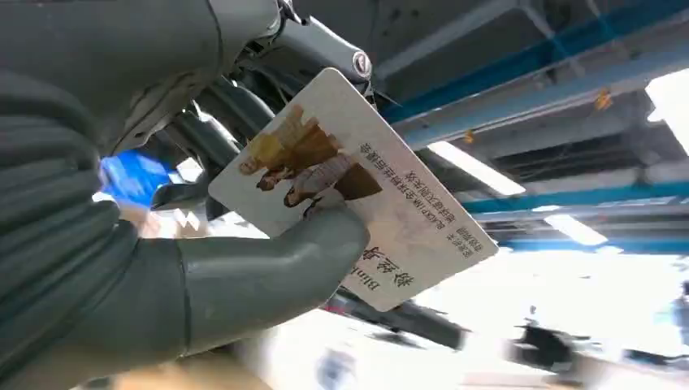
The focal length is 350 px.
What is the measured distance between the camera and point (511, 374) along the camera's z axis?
40.5 cm

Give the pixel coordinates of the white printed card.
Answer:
(358, 191)

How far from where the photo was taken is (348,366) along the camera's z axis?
2.357ft
